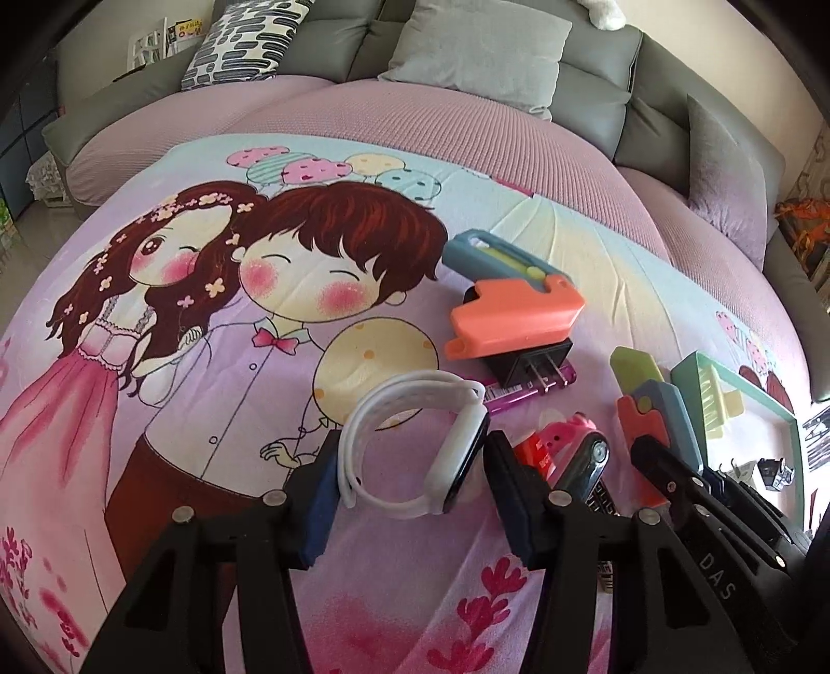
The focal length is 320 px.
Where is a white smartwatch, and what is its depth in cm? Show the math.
Pixel: (425, 389)
Opposite edges: (343, 427), (474, 457)
Apparent size = √((474 − 343)² + (457 − 427)²) = 134 px
Physical size ≈ 4.6 cm
Depth = focal length × physical size ÷ apparent size = 320 × 4.6 ÷ 134 = 11.0 cm
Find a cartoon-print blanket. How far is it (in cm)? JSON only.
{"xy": [214, 321], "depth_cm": 15.6}
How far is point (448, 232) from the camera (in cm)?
21.9
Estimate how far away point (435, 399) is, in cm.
11.9
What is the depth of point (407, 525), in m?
0.124
